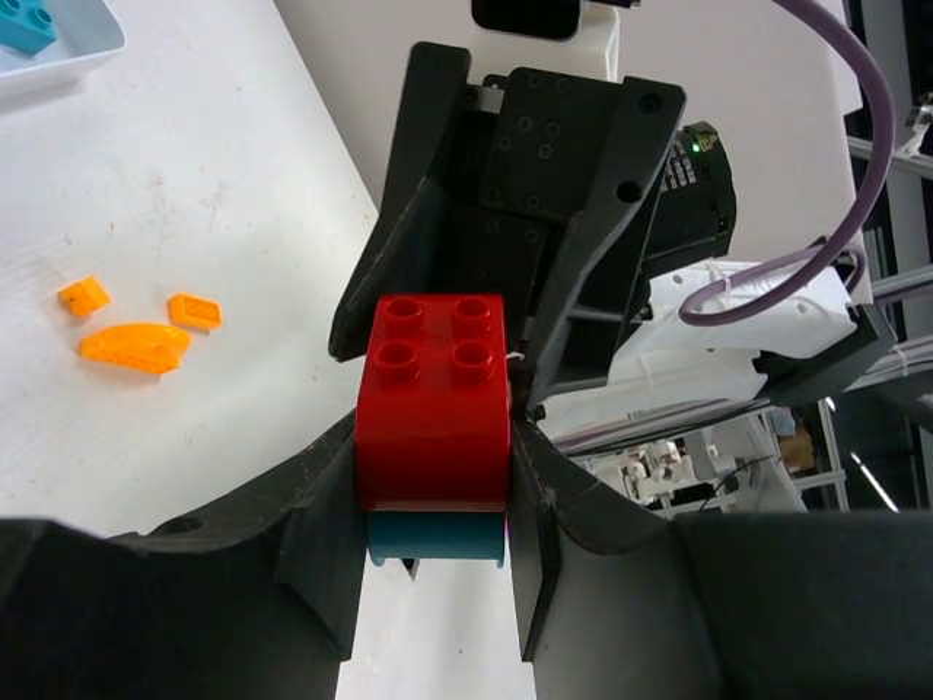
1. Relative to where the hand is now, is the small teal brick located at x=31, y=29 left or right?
left
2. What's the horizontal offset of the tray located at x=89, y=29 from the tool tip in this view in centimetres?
21.4 left
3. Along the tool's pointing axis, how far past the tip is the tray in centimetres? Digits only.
27.4
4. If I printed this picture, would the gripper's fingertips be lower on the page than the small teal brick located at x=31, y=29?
yes
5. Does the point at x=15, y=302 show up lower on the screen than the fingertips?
no
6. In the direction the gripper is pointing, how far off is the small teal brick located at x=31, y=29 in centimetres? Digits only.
23.3
